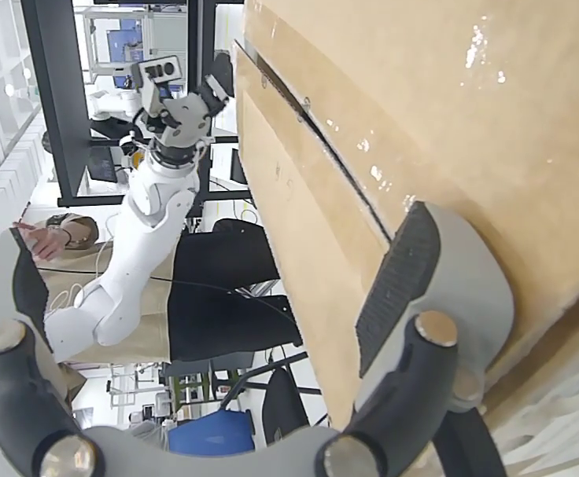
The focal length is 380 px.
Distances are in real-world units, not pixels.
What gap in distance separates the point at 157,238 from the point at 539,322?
1.941ft

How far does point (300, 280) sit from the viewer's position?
223 millimetres

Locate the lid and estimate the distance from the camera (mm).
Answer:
(482,51), 89 mm

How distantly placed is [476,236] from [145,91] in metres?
0.402

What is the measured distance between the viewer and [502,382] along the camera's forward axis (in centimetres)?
10.4

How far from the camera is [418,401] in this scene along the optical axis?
0.239 ft

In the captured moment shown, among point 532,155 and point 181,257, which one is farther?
point 181,257

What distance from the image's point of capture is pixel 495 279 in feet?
0.287

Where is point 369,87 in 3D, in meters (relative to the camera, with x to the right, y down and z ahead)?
(0.028, -0.052, 0.135)

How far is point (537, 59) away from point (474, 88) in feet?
0.056

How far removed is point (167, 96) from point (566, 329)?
0.464m

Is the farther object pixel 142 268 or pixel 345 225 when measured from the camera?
pixel 142 268

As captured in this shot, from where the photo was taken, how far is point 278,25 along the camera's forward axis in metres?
0.214

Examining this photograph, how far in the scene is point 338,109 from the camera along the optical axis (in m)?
0.156

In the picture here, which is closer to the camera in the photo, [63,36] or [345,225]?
[345,225]

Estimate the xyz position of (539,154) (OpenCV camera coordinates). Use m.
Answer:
(0.050, -0.017, 0.081)

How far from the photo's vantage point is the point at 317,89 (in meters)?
0.173

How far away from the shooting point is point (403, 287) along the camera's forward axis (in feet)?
0.300
